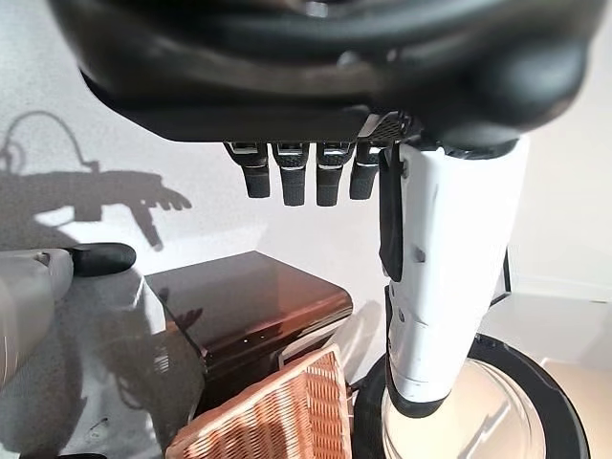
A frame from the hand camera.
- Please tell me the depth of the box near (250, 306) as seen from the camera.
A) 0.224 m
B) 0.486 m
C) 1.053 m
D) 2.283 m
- B
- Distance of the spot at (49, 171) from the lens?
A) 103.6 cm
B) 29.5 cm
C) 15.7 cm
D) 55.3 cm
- D
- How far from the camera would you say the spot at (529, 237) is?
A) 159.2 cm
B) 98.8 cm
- A
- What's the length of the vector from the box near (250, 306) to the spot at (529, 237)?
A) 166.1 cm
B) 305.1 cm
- A
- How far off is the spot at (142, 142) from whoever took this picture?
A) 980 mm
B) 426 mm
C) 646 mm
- C
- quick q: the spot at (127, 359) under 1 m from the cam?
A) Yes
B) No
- A
